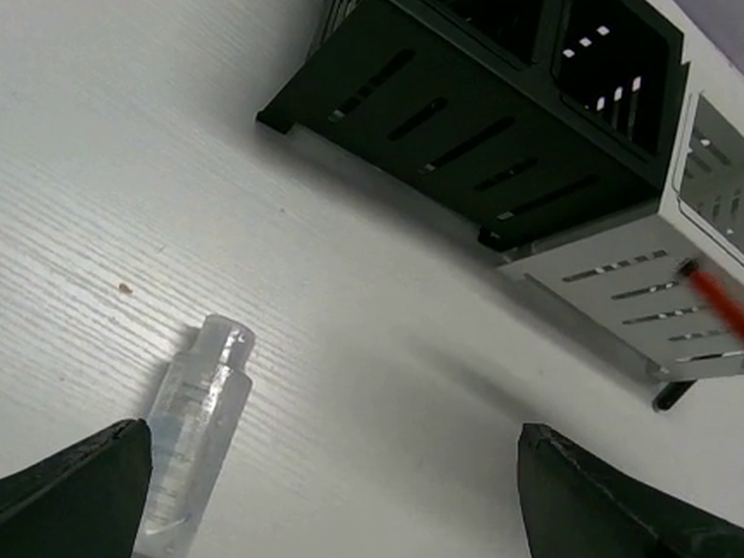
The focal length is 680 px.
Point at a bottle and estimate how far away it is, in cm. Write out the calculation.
Location: (204, 389)
Opposite edges: (143, 553), (230, 320)
Size in pixels = sqrt((230 - 143)^2 + (553 - 320)^2) = 249 px
Real size ≈ 11.5 cm
Depth = focal length * real size / size in pixels = 680 * 11.5 / 249 = 31.4 cm
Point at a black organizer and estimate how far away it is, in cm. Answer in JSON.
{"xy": [499, 73], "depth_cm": 30.5}
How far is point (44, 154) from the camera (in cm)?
32.9
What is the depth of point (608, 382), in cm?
50.8
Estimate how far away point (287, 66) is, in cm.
40.1
